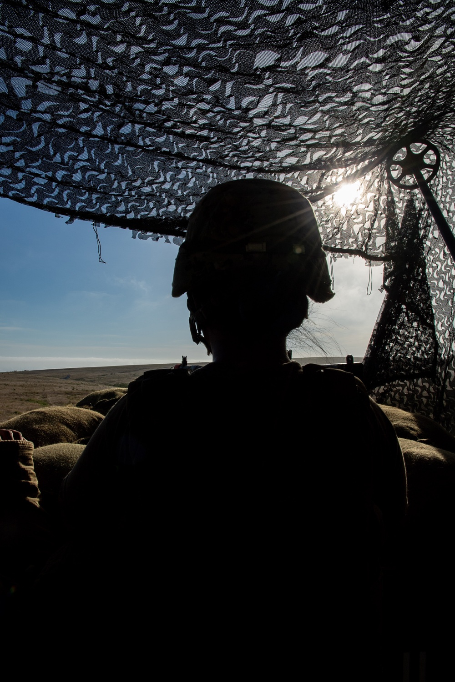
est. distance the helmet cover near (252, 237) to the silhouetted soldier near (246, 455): 0.375 meters
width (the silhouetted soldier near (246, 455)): 0.471 meters
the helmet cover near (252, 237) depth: 0.737 meters
